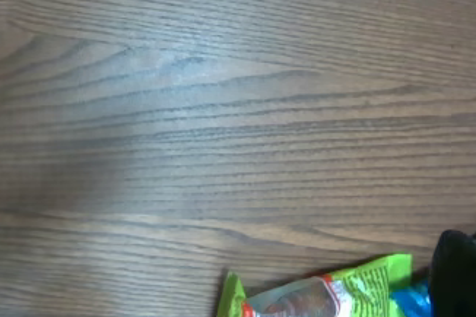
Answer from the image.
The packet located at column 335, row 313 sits 32 cm from the gripper's fingertips.
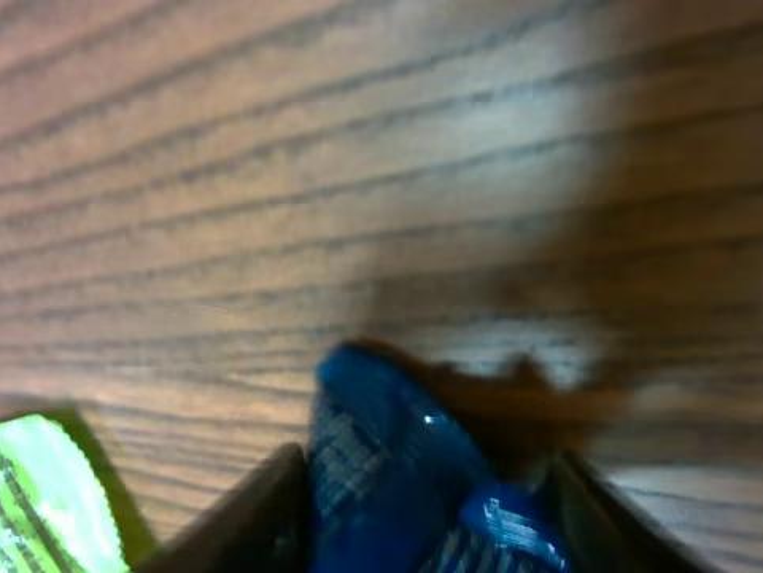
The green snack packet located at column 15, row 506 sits 13 cm from the gripper's fingertips.
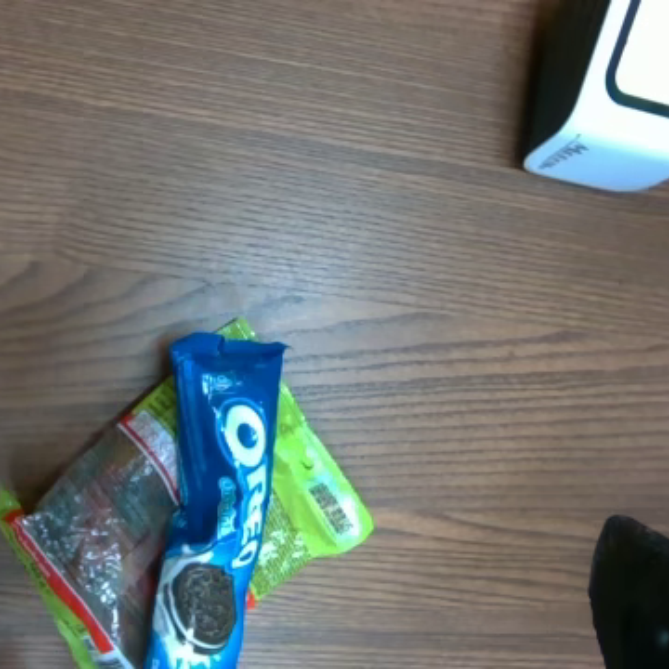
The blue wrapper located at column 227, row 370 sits 19 cm from the gripper's fingertips.
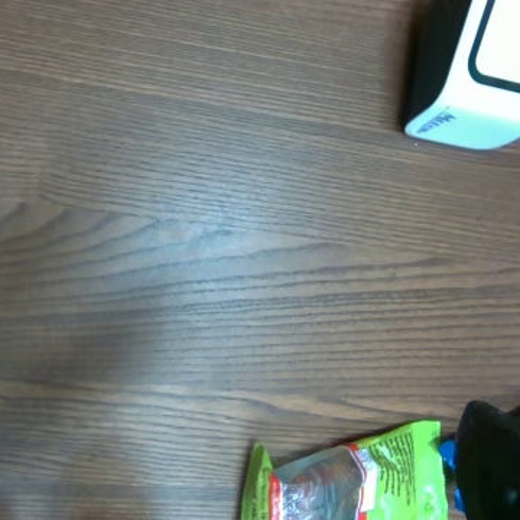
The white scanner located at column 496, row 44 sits 35 cm from the gripper's fingertips.
